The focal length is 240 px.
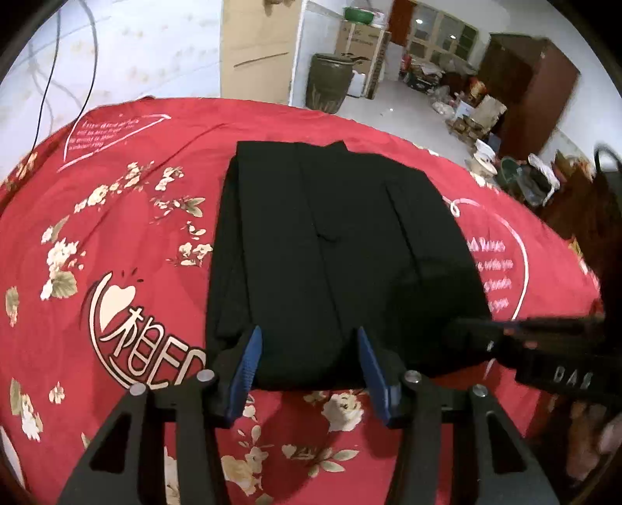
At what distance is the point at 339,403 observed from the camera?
0.128 meters

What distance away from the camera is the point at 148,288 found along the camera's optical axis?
145 mm

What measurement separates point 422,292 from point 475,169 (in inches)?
80.84

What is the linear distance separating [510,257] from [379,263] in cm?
21.3

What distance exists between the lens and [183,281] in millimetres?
153

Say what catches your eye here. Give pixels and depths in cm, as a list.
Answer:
- red bedspread (117, 241): 15.8 cm

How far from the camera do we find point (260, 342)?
0.112m

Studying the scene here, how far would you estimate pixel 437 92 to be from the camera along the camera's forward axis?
2479 mm

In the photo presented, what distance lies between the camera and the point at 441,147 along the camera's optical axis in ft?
5.615

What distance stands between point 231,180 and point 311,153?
0.074 m

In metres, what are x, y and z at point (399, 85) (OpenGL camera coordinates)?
(1.572, 3.079, -2.956)

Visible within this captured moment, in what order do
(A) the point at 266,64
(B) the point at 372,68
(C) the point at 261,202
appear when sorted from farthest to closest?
1. (B) the point at 372,68
2. (A) the point at 266,64
3. (C) the point at 261,202

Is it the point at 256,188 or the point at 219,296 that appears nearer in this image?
the point at 219,296

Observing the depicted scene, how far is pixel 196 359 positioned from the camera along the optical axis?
0.129 meters

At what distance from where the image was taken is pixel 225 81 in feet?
2.174

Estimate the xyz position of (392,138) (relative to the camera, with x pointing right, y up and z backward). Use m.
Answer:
(0.143, 0.214, -0.338)

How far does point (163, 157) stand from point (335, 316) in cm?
25.1
